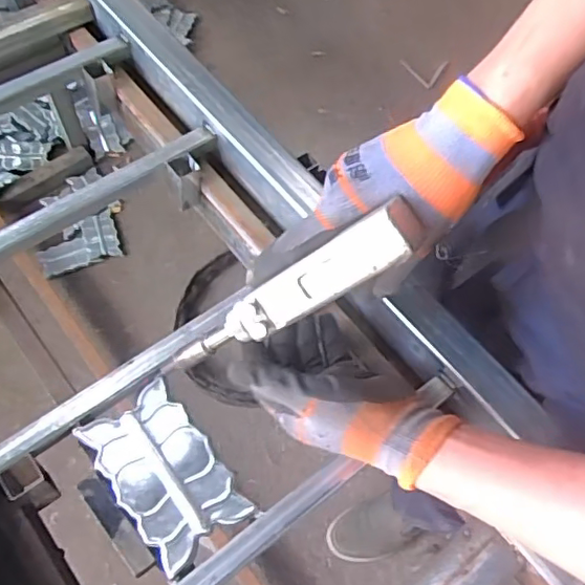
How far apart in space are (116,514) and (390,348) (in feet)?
0.898

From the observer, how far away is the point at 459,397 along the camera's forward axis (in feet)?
1.685

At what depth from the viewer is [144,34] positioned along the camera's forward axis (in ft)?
2.214

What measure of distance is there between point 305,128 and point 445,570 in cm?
147.0

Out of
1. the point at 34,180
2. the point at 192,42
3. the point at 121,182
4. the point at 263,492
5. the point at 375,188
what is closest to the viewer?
the point at 375,188

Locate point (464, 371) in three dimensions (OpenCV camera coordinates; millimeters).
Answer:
(143, 66, 505)

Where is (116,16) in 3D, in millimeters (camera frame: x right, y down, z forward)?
(-199, -313, 689)

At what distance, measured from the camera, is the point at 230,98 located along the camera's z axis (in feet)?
2.071

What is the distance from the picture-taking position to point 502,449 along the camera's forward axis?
396mm

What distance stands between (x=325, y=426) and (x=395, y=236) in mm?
150

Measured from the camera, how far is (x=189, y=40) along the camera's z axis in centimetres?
189.8

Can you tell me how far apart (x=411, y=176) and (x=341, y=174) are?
0.047 meters

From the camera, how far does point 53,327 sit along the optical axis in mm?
1448

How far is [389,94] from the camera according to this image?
1.871 meters

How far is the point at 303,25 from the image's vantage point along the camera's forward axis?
6.540ft

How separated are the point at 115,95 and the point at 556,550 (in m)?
0.627

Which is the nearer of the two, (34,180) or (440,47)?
(34,180)

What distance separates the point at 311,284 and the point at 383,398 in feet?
0.344

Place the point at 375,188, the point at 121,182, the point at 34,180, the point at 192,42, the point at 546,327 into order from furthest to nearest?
the point at 192,42 > the point at 34,180 > the point at 121,182 > the point at 546,327 > the point at 375,188

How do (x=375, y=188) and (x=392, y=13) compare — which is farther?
(x=392, y=13)

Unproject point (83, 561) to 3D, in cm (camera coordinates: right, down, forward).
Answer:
(-41.6, 53.5, 121.0)

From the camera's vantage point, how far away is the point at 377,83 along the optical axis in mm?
1900

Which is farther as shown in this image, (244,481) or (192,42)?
(192,42)
